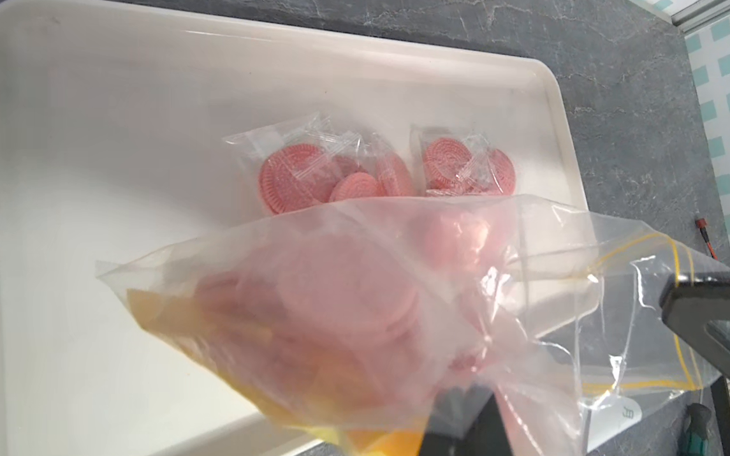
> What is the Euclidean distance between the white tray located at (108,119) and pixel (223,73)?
About 6 cm apart.
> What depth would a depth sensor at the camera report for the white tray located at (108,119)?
The white tray located at (108,119) sits about 25 cm away.
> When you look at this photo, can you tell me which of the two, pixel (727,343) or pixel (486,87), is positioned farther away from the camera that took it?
Pixel (486,87) sits farther back.
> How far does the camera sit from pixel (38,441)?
Pixel (38,441) sits about 22 cm away.
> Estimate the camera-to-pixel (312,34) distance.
Estimated at 28 cm.
